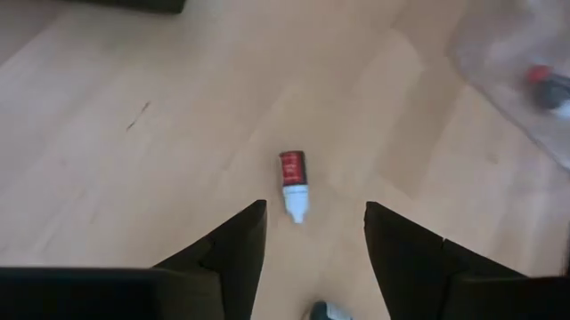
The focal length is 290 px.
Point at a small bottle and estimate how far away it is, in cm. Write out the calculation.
Position in the image: (294, 169)
Edges: (292, 151), (299, 223)
Span in pixels = √((299 − 292)² + (223 − 151)²) = 72 px
Physical span ≈ 5.2 cm
Depth = focal length × physical span / span in pixels = 290 × 5.2 / 72 = 20.9 cm
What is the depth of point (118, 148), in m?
0.182
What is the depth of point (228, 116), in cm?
20.9
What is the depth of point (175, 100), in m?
0.198
